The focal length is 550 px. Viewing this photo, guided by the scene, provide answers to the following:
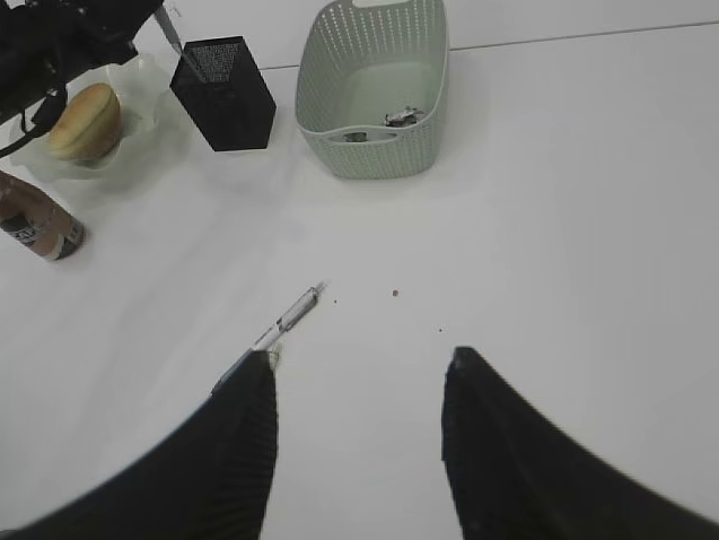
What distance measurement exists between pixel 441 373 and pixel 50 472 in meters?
0.382

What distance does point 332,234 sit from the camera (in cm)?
59.2

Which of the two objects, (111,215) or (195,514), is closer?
(195,514)

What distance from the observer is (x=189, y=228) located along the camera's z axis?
0.641 meters

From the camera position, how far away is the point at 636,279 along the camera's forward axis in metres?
0.495

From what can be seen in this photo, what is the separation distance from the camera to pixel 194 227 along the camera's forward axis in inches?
25.18

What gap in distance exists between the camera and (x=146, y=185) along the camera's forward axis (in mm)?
690

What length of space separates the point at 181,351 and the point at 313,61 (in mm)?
345

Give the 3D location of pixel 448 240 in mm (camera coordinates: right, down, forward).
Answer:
(90, -30, 557)

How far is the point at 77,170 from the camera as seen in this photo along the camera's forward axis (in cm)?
69.4

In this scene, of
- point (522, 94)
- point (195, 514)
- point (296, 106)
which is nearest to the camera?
point (195, 514)

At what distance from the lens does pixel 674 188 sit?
1.731ft

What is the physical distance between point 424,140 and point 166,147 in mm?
355

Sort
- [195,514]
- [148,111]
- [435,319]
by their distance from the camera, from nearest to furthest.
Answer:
[195,514], [435,319], [148,111]

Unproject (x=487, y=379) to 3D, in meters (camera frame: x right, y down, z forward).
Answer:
(0.023, 0.020, 0.102)

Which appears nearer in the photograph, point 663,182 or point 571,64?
point 663,182

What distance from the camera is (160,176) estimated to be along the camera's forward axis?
692mm

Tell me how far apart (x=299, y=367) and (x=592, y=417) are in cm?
25.6

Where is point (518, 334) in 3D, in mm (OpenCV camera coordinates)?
(141, 58, 496)

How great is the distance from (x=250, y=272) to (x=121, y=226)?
7.53 inches

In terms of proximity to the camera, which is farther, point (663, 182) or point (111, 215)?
point (111, 215)

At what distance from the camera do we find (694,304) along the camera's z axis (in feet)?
1.555

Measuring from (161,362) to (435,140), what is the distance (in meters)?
0.359
